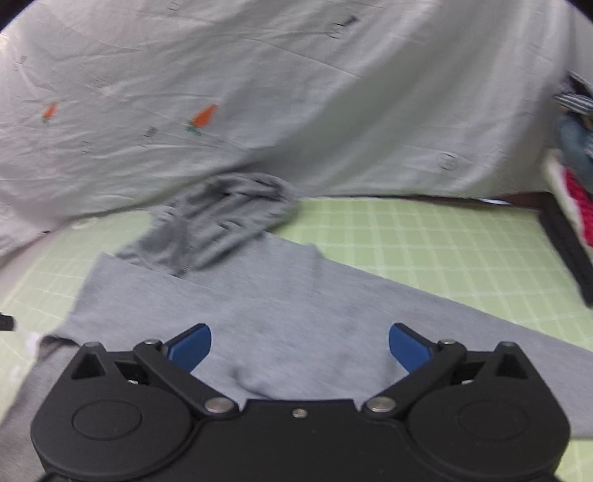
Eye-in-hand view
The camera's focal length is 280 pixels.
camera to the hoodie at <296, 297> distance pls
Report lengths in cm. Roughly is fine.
It's about 30 centimetres away.
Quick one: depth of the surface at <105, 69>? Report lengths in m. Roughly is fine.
0.35 metres or so.
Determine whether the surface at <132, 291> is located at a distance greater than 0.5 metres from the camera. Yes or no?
no
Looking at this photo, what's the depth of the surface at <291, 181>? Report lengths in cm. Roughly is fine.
It's 50 centimetres away.
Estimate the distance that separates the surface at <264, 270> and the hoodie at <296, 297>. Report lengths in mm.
They're about 61 millimetres apart.
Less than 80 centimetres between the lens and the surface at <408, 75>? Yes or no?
yes
